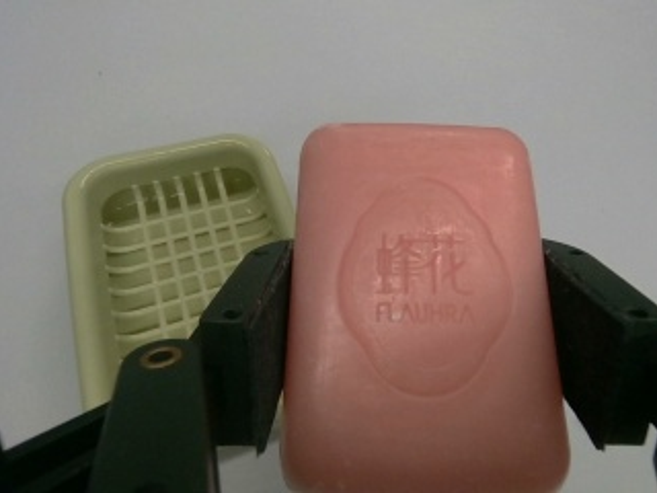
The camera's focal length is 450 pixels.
When point column 559, row 224 and the pink soap bar located at column 423, row 309 are compared by distance to the camera, the closer is the pink soap bar located at column 423, row 309.
When point column 62, row 185 and point column 399, row 103 are compared by distance to the camera, the closer is point column 62, row 185.
The depth of point column 40, row 155 is 23 centimeters.
Going straight from the pink soap bar located at column 423, row 309 to point column 169, row 356 covers 4 centimeters.
From the lens, point column 592, row 409 is about 7 centimeters away.
The camera sees point column 132, row 116 at a depth of 24 centimeters.
The distance between the lens and point column 169, row 356 is 7 centimeters.
The 3D distance between point column 592, row 409 and point column 399, row 103 comes to 22 centimeters.
